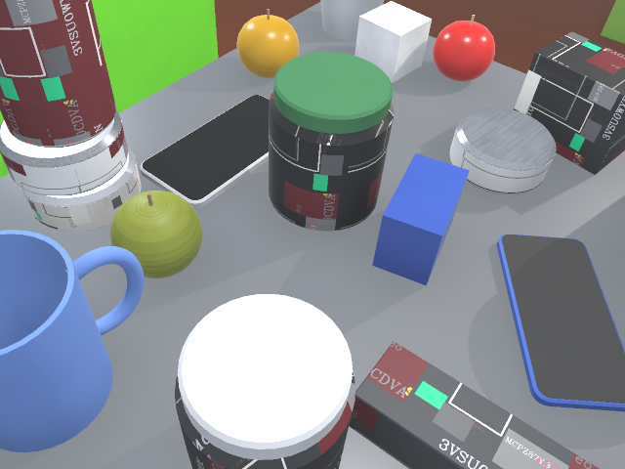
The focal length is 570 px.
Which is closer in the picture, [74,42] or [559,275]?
[74,42]

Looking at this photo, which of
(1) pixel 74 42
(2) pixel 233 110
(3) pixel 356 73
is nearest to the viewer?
(1) pixel 74 42

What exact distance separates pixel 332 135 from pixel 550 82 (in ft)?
0.79

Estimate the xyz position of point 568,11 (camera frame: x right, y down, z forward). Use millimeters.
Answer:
(941, -819, 2097)

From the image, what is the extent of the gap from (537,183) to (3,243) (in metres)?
0.40

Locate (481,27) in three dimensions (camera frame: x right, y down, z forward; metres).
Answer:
(0.170, -0.207, 0.572)

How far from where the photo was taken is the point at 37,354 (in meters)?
0.27

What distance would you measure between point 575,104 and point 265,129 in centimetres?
27.2

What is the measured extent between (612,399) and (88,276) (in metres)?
0.36

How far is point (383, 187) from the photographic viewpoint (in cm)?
48.6

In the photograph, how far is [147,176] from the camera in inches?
18.53

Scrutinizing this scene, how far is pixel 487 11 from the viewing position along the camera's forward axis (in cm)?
206.0

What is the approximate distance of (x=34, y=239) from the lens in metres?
0.30

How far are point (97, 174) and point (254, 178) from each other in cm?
13.1

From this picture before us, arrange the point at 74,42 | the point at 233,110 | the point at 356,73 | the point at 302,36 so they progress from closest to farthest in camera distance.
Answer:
the point at 74,42 < the point at 356,73 < the point at 233,110 < the point at 302,36

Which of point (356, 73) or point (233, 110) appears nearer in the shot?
point (356, 73)

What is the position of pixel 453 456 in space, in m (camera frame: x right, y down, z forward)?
(0.072, 0.114, 0.292)

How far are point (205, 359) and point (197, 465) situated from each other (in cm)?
5.5

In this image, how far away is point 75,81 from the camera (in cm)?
36.0

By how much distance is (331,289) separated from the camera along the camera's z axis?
409 millimetres

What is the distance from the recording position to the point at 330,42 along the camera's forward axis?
647 mm

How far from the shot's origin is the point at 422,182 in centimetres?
41.2

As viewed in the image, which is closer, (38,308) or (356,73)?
(38,308)
